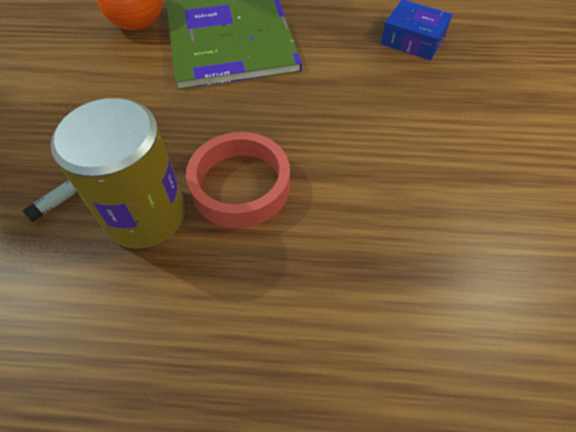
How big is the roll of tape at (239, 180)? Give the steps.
Real size ≈ 9.3 cm
Opposite edges: (186, 180), (289, 180)
Apparent size = 289 − 186 = 103 px
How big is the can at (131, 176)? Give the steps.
Real size ≈ 12.3 cm
Opposite edges: (82, 106), (171, 234)
Apparent size = √((171 − 82)² + (234 − 106)²) = 156 px
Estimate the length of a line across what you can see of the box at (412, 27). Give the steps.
Real size ≈ 6.9 cm
Opposite edges: (387, 19), (443, 37)
Apparent size = √((443 − 387)² + (37 − 19)²) = 59 px
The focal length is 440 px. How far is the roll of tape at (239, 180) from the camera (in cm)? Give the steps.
Distance from the camera = focal length × real size / apparent size = 440 × 9.3 / 103 = 39.7 cm
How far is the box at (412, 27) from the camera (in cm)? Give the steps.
Distance from the camera = focal length × real size / apparent size = 440 × 6.9 / 59 = 51.5 cm
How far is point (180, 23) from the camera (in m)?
0.54
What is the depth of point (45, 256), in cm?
37.7
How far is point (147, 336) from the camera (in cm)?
33.9
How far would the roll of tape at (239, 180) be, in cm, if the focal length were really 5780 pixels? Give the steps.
Distance from the camera = focal length × real size / apparent size = 5780 × 9.3 / 103 = 521.9 cm
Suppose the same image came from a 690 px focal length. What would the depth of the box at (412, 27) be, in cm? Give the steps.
Distance from the camera = focal length × real size / apparent size = 690 × 6.9 / 59 = 80.7 cm
